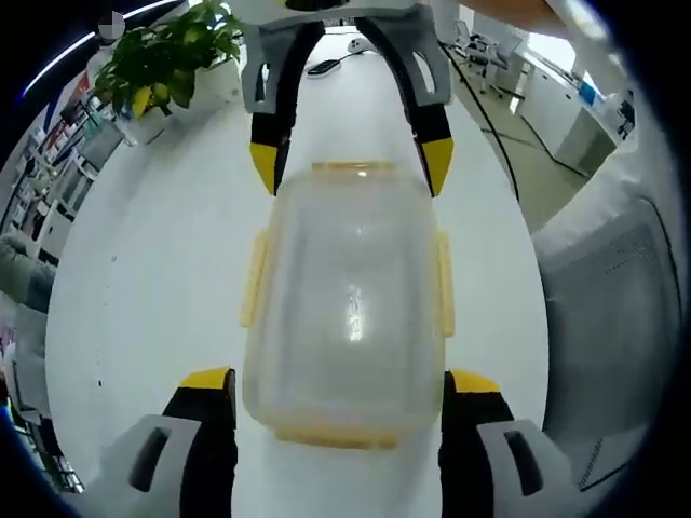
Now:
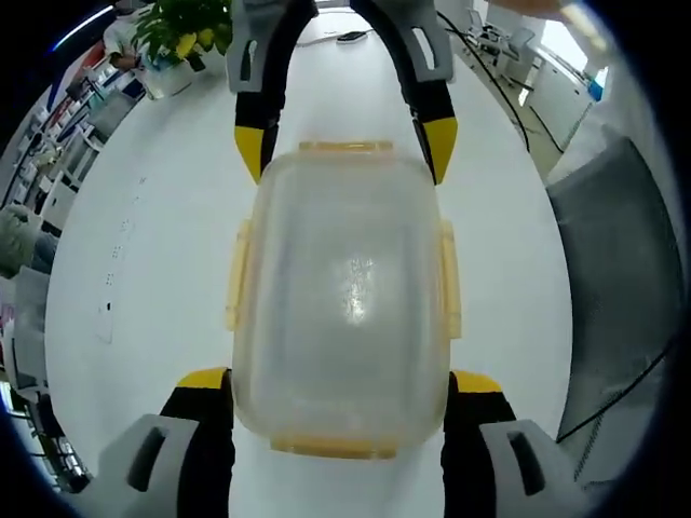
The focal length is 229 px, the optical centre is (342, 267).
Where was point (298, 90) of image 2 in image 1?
hidden
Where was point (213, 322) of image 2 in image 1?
hidden
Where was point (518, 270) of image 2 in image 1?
hidden
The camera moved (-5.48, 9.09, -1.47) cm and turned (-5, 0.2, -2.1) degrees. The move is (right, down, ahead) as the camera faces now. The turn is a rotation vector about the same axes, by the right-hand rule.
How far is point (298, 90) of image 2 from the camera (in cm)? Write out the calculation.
Same point in image 1: hidden, so can't triangulate
Depth ≈ 28.1 cm
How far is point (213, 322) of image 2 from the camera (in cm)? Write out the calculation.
Same point in image 1: hidden, so can't triangulate
Depth ≈ 17.9 cm
